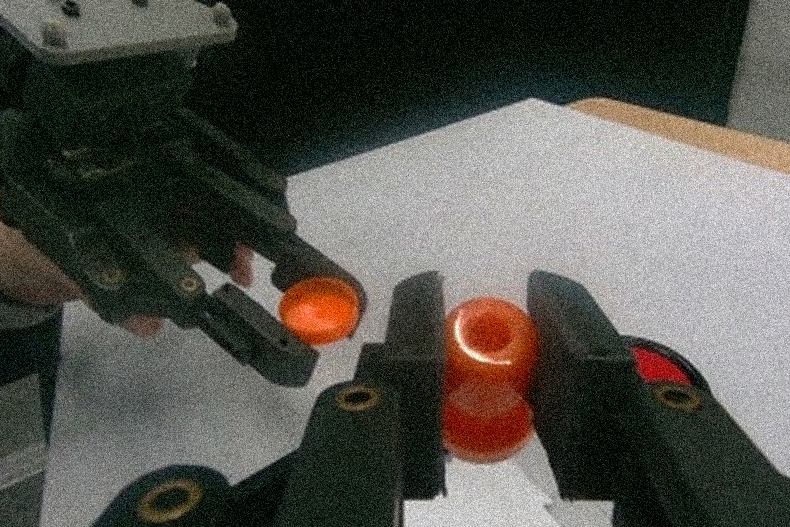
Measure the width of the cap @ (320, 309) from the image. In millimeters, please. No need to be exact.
My estimate is 26 mm.
